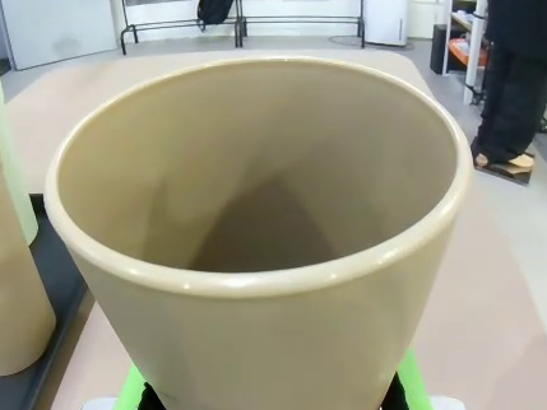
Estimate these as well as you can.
What depth would a depth sensor at the camera report for the spot at pixel [273, 79]? 11.3 cm
The spot at pixel [529, 270] — depth? 150.6 cm
Distance of the spot at pixel [536, 284] from the lens? 145.1 cm
Straight-line distance, the spot at pixel [86, 40] to the spot at pixel [543, 367]? 429.5 cm
Estimate how far from the lens the spot at pixel [430, 257] is. 6.9 cm
